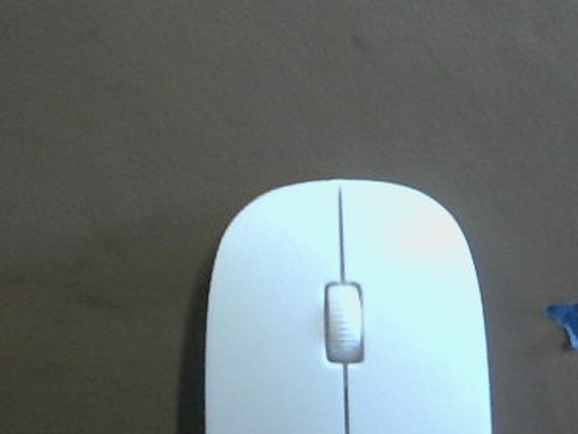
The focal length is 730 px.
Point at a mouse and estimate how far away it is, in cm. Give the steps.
Location: (346, 350)
Edge pixels: (207, 332), (484, 332)
Size in pixels = 484 − 207 = 277 px
Actual size ≈ 5.6 cm
Depth = focal length × actual size ÷ size in pixels = 730 × 5.6 ÷ 277 = 14.8 cm
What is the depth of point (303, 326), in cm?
14.6
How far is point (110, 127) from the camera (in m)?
0.168
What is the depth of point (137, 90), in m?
0.168
